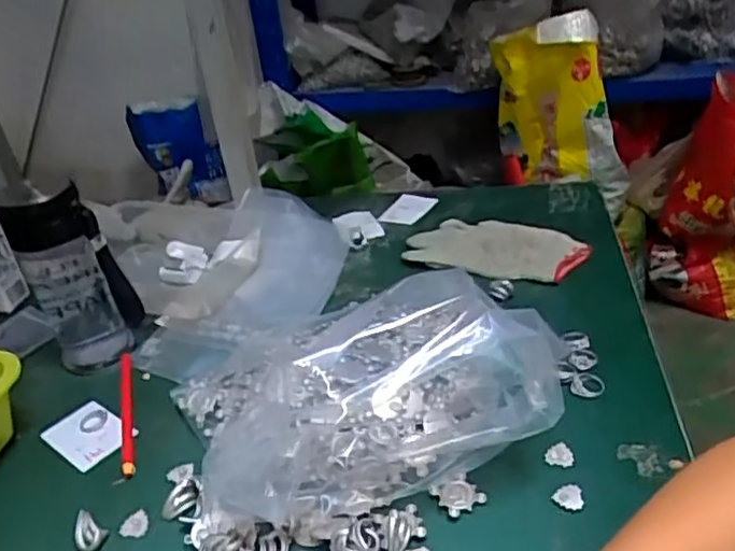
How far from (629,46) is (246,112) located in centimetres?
111.3

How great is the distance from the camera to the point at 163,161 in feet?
7.890

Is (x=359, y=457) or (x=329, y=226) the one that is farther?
(x=329, y=226)

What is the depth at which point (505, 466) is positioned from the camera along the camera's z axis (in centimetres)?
49.0

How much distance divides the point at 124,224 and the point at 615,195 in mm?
1166

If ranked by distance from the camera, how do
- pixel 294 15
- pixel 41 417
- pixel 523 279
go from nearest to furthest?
pixel 41 417 → pixel 523 279 → pixel 294 15

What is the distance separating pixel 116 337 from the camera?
2.282 ft

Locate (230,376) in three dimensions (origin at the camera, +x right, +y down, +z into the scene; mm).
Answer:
(-123, 91, 611)

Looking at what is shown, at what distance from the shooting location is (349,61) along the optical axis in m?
2.155

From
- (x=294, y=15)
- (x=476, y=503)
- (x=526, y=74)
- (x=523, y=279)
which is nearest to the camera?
(x=476, y=503)

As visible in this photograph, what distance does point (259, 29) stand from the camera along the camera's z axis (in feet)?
6.941

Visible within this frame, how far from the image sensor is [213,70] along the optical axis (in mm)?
806

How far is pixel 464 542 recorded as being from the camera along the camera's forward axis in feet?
1.463

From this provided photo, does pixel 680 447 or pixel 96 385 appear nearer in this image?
pixel 680 447

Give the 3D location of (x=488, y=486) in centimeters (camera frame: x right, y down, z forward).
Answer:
(8.7, 15.3, 48.0)

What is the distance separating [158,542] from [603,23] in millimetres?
1420

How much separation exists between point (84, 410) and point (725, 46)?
167.3 cm

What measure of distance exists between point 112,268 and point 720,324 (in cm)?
154.8

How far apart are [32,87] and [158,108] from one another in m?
0.445

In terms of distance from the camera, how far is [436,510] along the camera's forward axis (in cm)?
47.0

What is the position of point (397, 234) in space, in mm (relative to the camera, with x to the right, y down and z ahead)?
(38, -51, 825)

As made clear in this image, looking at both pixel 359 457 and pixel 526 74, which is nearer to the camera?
pixel 359 457

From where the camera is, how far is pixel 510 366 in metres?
0.435
